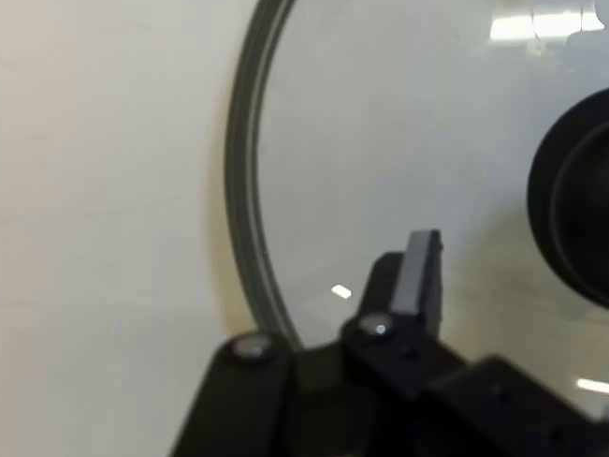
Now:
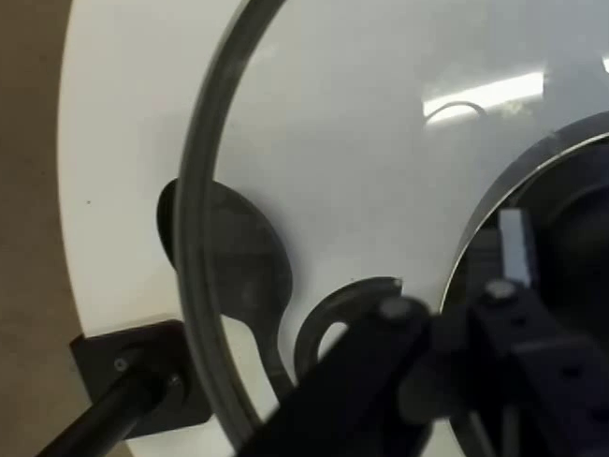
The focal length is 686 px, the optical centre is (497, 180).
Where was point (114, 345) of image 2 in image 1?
out of view
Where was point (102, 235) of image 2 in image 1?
out of view
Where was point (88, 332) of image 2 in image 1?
out of view
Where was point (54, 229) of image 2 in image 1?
out of view
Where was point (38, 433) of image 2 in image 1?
out of view
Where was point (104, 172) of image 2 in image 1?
out of view
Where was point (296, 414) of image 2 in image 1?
on the gripper
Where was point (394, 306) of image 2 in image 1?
on the gripper
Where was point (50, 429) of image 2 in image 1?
out of view
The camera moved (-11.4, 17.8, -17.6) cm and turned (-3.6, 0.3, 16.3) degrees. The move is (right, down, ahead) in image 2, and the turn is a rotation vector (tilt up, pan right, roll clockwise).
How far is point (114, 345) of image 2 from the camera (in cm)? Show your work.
Same point in image 1: out of view, so can't triangulate
Estimated depth ≈ 46.7 cm
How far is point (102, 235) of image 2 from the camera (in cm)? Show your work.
Same point in image 1: out of view, so can't triangulate
Estimated depth ≈ 46.2 cm
